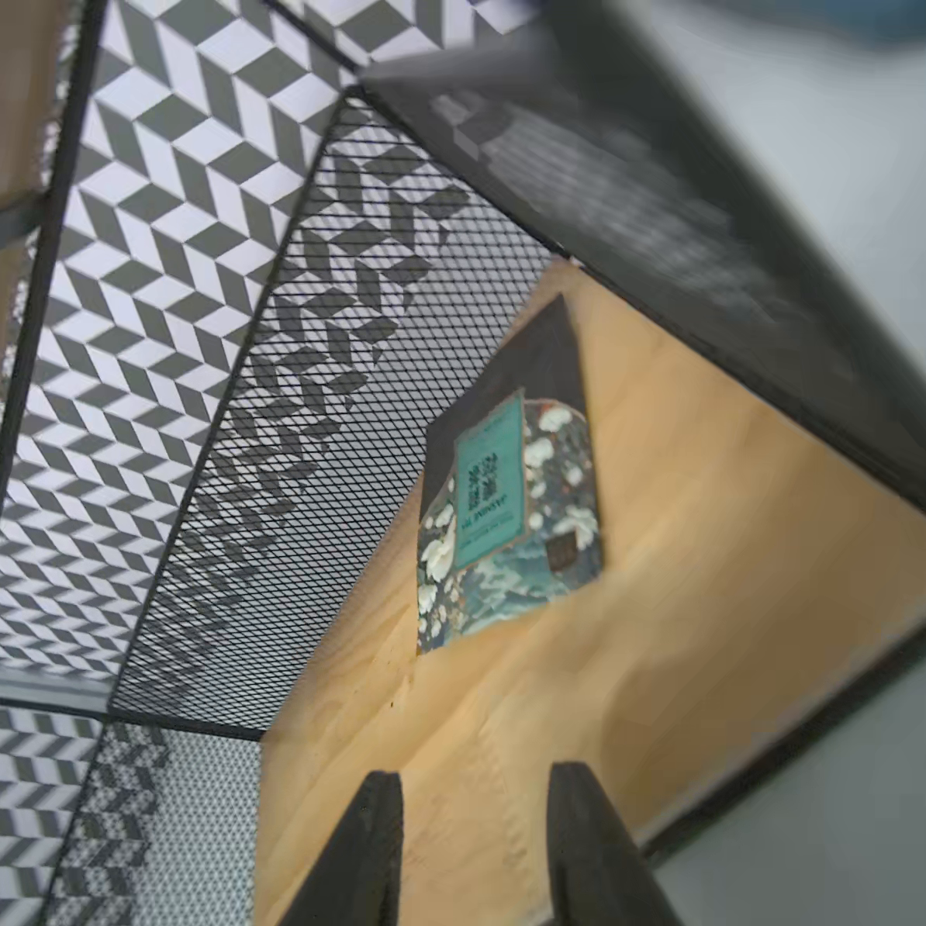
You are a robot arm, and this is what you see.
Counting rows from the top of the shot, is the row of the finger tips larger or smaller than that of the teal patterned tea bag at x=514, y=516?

Larger.

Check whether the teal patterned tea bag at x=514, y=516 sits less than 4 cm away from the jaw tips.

No.

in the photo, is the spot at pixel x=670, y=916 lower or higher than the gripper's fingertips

Lower.

